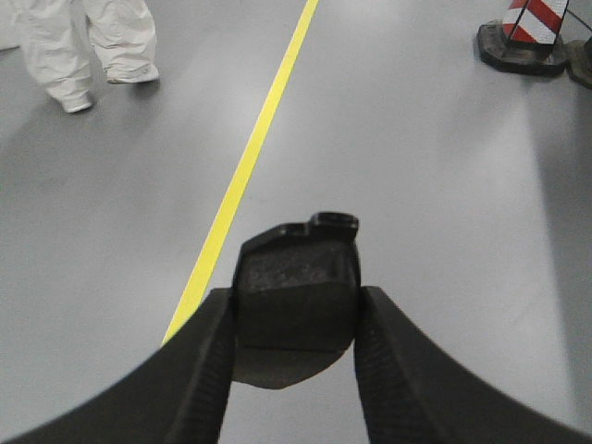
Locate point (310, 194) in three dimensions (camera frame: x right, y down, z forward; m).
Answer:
(0.049, -0.041, 1.535)

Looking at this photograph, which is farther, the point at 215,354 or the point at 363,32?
the point at 363,32

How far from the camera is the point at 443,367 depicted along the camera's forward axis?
0.284 ft

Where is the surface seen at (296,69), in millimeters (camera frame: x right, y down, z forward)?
(3, -607, 2026)

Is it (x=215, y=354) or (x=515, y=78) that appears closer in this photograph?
(x=215, y=354)

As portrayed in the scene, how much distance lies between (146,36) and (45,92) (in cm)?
51.3

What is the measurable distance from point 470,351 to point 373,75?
4.144 feet

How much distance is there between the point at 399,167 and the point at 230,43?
1.050 metres

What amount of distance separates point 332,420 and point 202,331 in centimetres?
109.2

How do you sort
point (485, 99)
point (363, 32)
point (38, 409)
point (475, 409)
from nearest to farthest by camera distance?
point (475, 409)
point (38, 409)
point (485, 99)
point (363, 32)

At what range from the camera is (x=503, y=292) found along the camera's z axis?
1.305 meters

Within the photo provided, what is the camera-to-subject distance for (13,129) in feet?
5.583

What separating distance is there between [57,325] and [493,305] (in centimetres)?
117.3

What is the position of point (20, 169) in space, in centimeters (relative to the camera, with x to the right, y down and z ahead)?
(-93.8, -12.6, 157.2)

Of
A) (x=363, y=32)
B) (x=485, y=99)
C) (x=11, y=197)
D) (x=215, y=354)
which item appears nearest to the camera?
(x=215, y=354)

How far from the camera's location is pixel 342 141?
1.719 m

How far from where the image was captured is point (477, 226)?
4.802 feet

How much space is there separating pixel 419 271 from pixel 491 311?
21.6 centimetres

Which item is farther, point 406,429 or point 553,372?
point 553,372

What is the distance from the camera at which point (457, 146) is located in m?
1.717

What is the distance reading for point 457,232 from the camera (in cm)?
144.5

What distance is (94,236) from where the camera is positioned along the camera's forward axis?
1394 millimetres

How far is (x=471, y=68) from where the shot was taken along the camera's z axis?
206.3 centimetres
